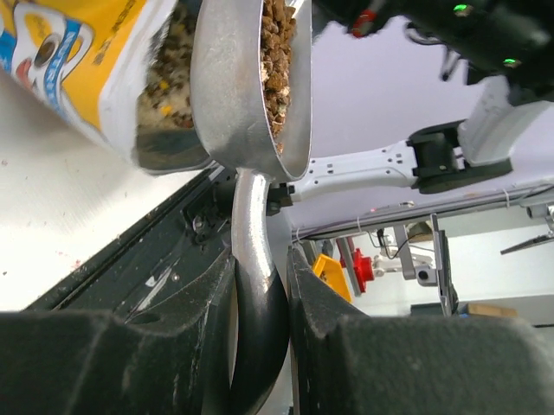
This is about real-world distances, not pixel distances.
- how far the spot at pixel x=415, y=75 from the spot at pixel x=365, y=59
Tell me briefly.
- It's about 10.8 cm.
- which is nearer, the spot at pixel x=365, y=59 or the spot at pixel x=358, y=278
Tell me briefly.
- Going with the spot at pixel x=365, y=59.
- How far into the scene is the spot at pixel x=212, y=150, counting from the camera? Tell me briefly.
- 13.3 cm, roughly.
- 40 cm — is the spot at pixel x=387, y=49 closer than that to the camera? Answer yes or no.
- No
- Out of the spot at pixel x=252, y=168 and the spot at pixel x=454, y=88, which is closer in? Tell me briefly.
- the spot at pixel x=252, y=168
